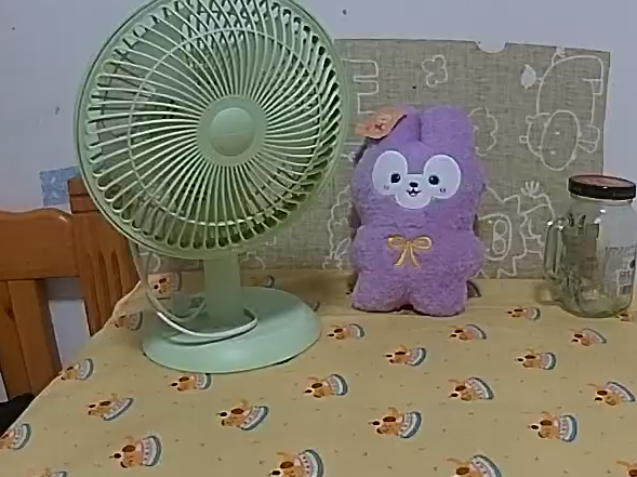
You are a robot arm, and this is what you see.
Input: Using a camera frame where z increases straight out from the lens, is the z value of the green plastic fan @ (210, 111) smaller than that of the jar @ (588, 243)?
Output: yes
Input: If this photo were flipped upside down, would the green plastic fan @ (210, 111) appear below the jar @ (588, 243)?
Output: yes
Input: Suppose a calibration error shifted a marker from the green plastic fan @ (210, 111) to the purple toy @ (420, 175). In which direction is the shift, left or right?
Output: right
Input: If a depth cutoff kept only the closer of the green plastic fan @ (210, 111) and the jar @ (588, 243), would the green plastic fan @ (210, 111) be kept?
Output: yes
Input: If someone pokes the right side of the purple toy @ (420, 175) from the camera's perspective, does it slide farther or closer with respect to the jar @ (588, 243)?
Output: farther
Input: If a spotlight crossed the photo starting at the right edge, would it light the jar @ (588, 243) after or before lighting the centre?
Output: before
